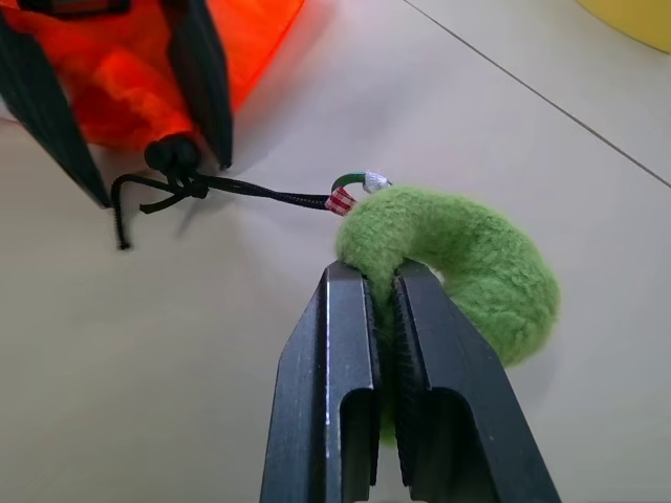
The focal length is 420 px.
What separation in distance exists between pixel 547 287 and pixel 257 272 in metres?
0.093

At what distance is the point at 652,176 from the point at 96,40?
26.5 cm

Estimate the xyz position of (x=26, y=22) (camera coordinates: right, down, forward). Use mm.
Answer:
(-93, -70, 126)

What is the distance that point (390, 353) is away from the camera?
7.4cm

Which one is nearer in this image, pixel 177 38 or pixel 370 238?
pixel 370 238

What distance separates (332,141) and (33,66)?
11.3 cm

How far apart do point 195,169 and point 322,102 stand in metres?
0.081

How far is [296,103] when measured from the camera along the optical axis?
201mm

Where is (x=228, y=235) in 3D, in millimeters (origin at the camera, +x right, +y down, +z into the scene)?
(-38, -6, 154)

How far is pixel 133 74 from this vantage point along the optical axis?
144mm

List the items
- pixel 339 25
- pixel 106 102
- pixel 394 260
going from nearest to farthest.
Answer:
1. pixel 394 260
2. pixel 106 102
3. pixel 339 25

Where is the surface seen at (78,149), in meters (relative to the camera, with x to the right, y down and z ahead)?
(-0.078, -0.032, 0.128)

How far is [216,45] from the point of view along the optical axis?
0.503 ft

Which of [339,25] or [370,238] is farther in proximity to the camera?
[339,25]

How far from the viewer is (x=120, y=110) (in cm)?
14.6

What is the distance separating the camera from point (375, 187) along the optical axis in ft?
0.341

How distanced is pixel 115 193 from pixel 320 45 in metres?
0.145

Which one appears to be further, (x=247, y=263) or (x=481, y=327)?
(x=247, y=263)

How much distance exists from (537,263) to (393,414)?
4.7 centimetres

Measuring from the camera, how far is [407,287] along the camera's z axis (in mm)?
76

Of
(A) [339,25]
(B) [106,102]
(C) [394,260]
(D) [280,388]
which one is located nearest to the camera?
(D) [280,388]

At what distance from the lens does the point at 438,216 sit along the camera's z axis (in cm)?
9.5

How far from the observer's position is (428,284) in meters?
0.077
